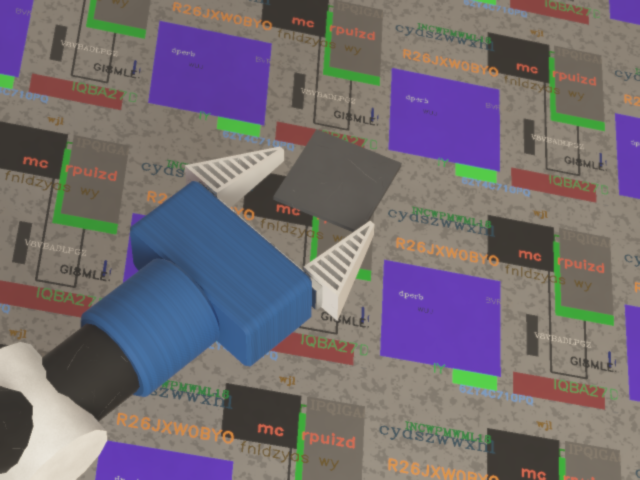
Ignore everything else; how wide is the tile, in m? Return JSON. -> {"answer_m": 0.06}
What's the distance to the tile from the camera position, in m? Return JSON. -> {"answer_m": 1.26}
